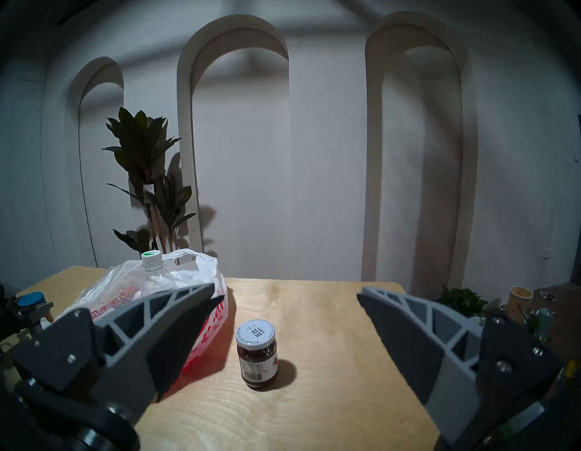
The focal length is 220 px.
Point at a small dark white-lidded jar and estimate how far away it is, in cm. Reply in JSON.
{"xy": [255, 335], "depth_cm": 29.7}
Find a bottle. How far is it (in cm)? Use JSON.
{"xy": [158, 279], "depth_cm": 35.5}
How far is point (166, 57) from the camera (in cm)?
138.2
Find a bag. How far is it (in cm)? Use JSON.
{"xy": [118, 289], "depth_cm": 49.3}
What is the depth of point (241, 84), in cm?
156.4
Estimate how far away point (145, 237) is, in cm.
135.4
